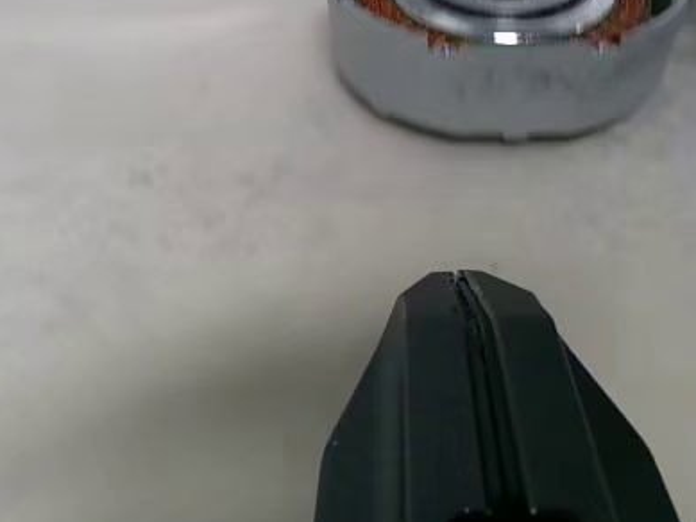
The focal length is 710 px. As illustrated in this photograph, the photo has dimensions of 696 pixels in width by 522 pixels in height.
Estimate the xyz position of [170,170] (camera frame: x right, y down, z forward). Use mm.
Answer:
(-42, -22, 170)

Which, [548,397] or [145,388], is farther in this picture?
[145,388]

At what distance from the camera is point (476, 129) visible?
6.49 inches

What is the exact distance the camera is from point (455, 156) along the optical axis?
168mm

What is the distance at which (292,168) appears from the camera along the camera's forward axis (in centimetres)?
16.8

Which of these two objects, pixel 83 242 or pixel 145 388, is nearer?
pixel 145 388

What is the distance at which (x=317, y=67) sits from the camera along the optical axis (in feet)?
0.650

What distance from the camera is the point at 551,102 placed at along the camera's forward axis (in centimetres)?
15.7

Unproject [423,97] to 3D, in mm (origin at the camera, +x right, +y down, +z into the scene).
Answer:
(17, -38, 162)

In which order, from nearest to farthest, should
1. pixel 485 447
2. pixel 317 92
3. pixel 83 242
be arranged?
pixel 485 447
pixel 83 242
pixel 317 92

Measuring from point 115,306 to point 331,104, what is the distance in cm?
7.8

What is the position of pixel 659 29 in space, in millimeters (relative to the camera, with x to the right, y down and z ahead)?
(70, -53, 152)

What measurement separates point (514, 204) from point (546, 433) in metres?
0.099

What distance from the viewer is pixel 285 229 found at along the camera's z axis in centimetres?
15.4

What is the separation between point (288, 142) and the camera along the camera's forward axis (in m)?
0.175

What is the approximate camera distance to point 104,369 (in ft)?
0.433

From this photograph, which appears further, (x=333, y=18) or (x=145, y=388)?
(x=333, y=18)

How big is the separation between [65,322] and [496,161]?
100mm

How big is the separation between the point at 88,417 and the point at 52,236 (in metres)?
0.050

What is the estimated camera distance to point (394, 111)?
17.1 centimetres

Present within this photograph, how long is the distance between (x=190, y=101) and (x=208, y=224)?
0.049m

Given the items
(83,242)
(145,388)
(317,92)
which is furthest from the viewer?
(317,92)
